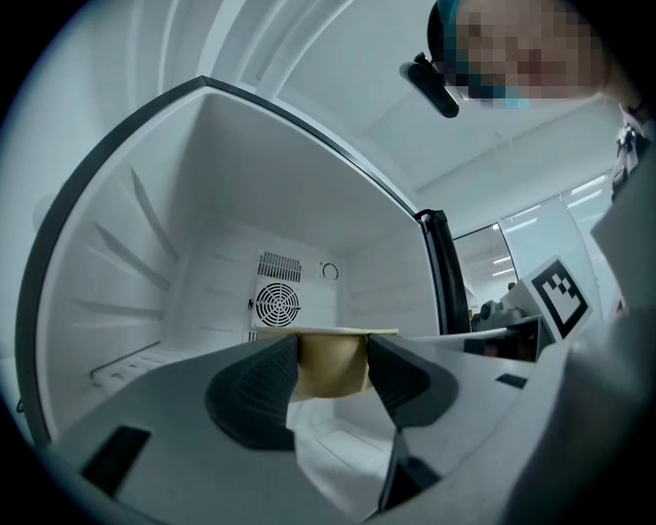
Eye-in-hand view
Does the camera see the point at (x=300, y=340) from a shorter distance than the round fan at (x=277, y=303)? Yes
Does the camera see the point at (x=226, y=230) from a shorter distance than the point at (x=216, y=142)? No
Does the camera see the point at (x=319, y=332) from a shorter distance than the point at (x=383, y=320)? Yes
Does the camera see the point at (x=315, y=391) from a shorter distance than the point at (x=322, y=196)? Yes
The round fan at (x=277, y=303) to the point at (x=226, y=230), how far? The real-world distance between the round fan at (x=277, y=303) and the point at (x=226, y=230) is approximately 16.3 cm.
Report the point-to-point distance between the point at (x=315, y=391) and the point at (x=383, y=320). Taking depth into account, the point at (x=315, y=391) and the point at (x=383, y=320) are 23.1 cm apart.
